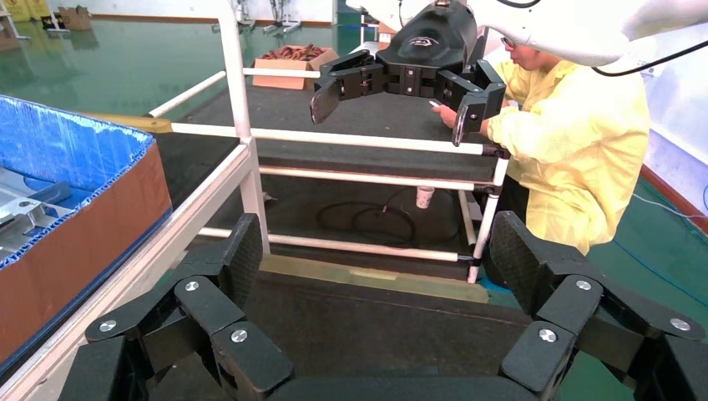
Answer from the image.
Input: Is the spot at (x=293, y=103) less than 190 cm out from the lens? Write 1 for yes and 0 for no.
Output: 1
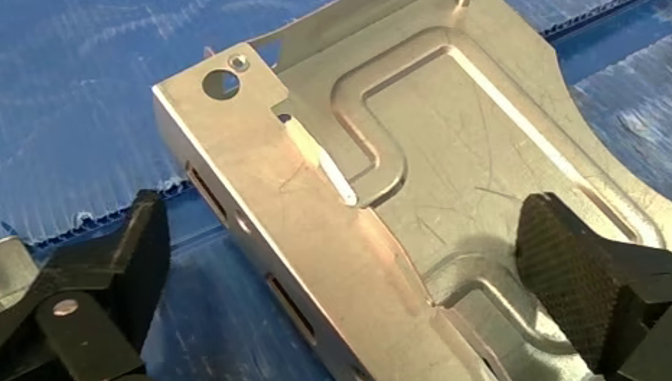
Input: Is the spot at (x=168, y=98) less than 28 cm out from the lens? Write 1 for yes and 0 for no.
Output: 1
